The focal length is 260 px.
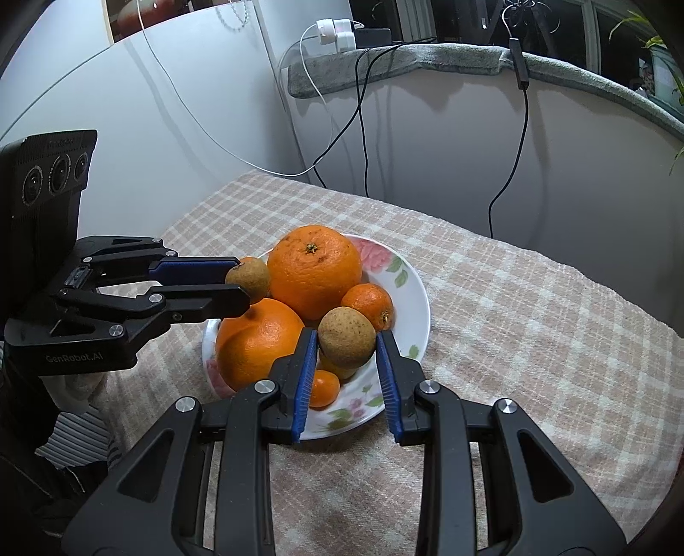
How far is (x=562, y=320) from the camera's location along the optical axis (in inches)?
6.54

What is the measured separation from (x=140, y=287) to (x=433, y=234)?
1.353 ft

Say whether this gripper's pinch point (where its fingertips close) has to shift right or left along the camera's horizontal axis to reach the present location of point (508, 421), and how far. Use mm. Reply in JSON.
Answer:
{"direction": "right", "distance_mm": 47}

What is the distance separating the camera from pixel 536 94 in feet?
0.673

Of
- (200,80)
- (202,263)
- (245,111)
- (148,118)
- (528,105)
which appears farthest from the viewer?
(245,111)

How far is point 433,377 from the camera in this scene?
0.168m

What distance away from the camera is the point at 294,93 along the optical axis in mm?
450

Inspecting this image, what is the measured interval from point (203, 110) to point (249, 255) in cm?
33.8

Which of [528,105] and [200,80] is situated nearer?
[528,105]

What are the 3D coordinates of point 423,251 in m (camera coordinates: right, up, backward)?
(0.079, 0.019, -0.255)

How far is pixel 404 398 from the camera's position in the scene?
7.5 cm

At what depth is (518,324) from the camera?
0.178 metres

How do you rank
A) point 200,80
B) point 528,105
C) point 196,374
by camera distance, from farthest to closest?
1. point 200,80
2. point 528,105
3. point 196,374

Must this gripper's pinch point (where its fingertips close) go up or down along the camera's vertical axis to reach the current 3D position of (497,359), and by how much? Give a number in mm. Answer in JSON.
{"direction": "down", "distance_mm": 30}

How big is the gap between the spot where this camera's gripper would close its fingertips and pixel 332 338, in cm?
1.9

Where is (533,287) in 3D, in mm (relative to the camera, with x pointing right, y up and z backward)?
(174, -16, -197)

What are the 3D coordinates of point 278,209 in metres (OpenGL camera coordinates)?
(-0.093, 0.087, -0.364)

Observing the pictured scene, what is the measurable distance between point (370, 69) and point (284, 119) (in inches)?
10.86

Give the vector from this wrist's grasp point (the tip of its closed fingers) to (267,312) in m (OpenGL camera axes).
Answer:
(-0.048, 0.010, -0.029)

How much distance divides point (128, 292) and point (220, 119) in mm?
368

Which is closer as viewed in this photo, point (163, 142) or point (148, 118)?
point (148, 118)

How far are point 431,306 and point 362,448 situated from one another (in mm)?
125

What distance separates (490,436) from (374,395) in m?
0.091

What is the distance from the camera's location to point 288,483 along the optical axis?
13.0 cm

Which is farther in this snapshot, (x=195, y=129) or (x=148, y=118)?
(x=195, y=129)

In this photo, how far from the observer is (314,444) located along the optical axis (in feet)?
0.490

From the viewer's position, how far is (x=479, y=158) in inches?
13.12
